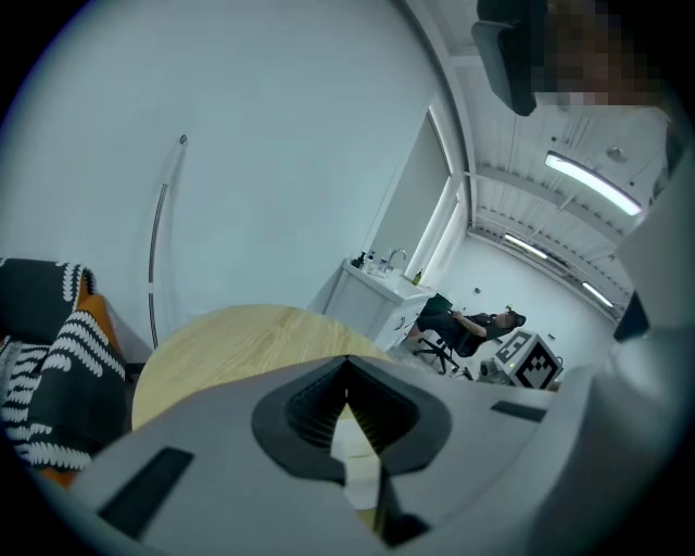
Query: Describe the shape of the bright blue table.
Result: The table has a rounded edge, but it is light wood-coloured, not bright blue.
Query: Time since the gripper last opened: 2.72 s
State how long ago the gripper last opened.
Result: 2.72 s
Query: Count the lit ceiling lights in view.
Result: There are three lit ceiling lights in view.
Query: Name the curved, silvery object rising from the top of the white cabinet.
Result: A faucet
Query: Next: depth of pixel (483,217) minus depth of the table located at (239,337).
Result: 247.6 cm.
